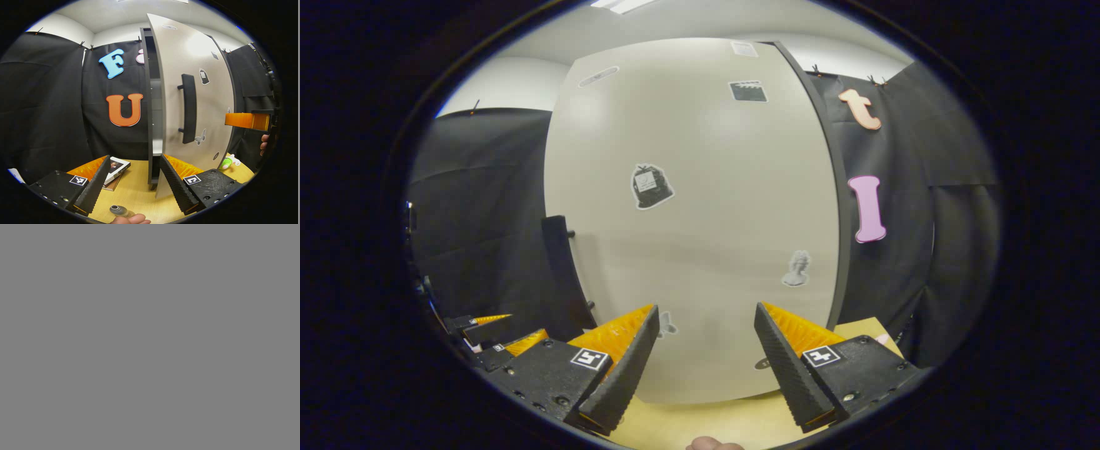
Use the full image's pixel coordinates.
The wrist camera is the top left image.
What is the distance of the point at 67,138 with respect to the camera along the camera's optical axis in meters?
0.594

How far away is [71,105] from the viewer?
0.640 meters

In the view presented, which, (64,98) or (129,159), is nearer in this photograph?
(64,98)

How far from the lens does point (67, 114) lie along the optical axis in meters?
0.608

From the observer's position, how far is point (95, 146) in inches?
31.95

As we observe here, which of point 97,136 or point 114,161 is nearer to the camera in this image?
point 114,161

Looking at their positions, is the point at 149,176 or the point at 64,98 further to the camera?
the point at 64,98

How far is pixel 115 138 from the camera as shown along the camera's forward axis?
80.1 cm

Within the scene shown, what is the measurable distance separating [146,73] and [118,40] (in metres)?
0.896

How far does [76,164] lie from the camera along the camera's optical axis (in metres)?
0.618

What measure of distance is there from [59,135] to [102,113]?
45.5 cm

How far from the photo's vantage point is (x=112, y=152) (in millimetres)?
812

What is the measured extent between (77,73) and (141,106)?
2.251 ft

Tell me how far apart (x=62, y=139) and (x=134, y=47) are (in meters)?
1.143

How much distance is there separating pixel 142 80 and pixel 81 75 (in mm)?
591

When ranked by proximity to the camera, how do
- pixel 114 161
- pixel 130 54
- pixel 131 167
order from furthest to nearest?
pixel 130 54 → pixel 131 167 → pixel 114 161

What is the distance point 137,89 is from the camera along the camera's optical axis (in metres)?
0.783

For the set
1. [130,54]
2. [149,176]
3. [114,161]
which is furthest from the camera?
[130,54]

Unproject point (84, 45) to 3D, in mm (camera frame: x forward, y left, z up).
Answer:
(679, 670, 839)

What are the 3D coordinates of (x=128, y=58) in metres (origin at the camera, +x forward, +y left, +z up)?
(0.773, 0.173, 0.563)

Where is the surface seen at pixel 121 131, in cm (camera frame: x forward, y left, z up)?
(79.5, 22.5, -18.3)

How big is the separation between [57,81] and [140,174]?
3.394 feet

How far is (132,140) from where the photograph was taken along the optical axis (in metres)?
0.793
